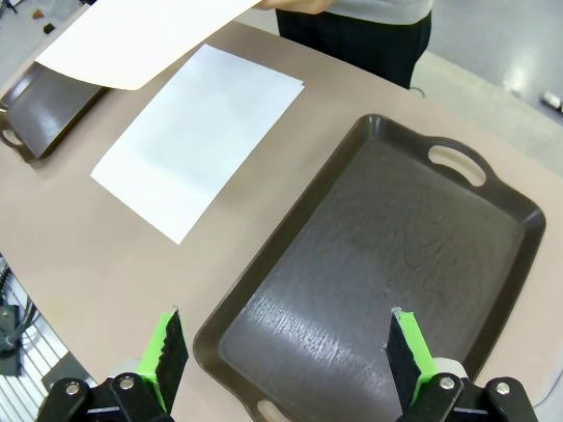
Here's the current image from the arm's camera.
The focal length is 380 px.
pixel (558, 4) z-depth:
70 inches
pixel (35, 219) z-depth:
21 inches
pixel (112, 310) z-depth:
18 inches
pixel (499, 367) z-depth:
14 inches
pixel (24, 194) z-depth:
22 inches
pixel (24, 21) z-depth:
97 inches
pixel (529, 63) distance from viewpoint:
63 inches
distance pixel (24, 194) to pixel (24, 21):
123 inches
